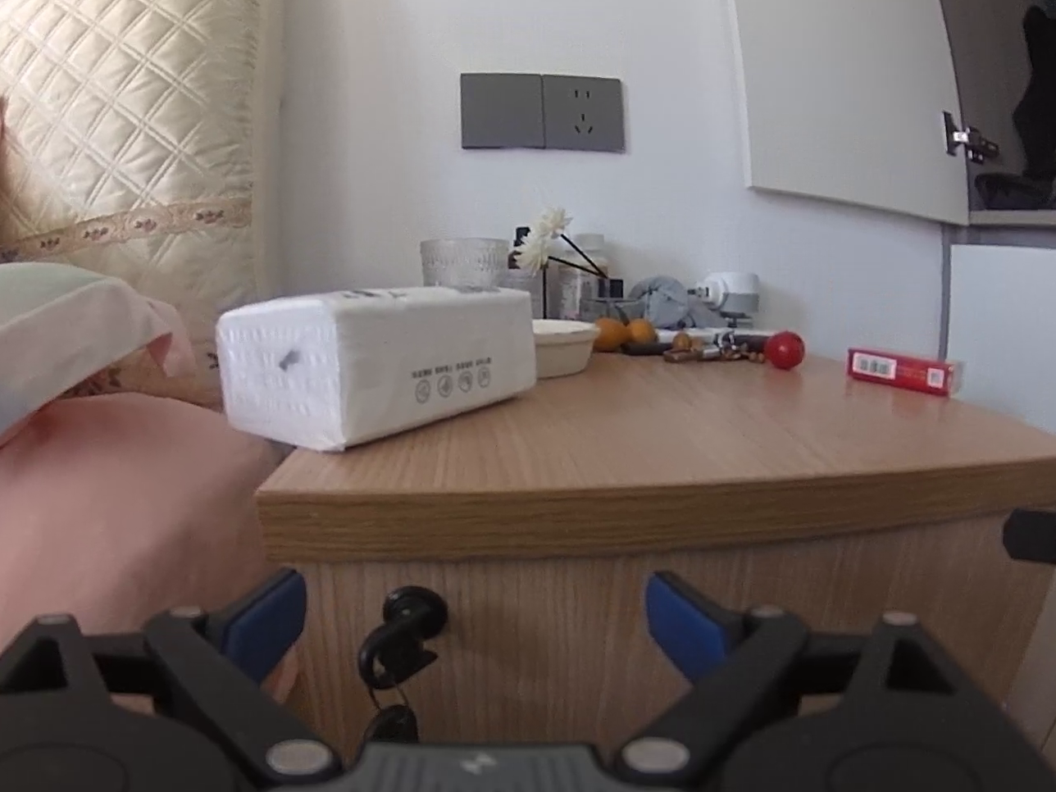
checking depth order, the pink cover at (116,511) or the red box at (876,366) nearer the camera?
It looks like the pink cover is nearer.
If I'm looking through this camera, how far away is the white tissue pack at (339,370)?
That's 21.3cm.
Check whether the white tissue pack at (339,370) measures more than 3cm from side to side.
yes
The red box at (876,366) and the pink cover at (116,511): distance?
That's roughly 48.2cm.
